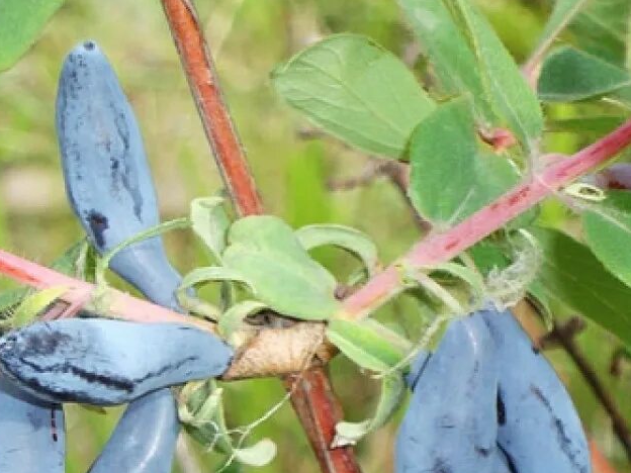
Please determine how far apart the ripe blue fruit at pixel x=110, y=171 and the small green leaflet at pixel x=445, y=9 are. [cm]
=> 3.4 cm or so.
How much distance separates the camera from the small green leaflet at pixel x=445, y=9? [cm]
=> I'd say 21.0 cm.
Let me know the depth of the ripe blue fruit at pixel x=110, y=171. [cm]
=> About 20.9 cm.
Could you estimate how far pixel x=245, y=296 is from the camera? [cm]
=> Approximately 21.0 cm.
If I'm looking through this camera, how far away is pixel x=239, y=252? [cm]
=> 20.5 cm from the camera.
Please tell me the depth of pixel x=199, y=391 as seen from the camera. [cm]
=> The depth is 20.7 cm.
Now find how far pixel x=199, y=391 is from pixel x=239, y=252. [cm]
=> Close to 1.3 cm.
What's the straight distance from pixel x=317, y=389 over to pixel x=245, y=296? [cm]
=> It's about 1.8 cm.
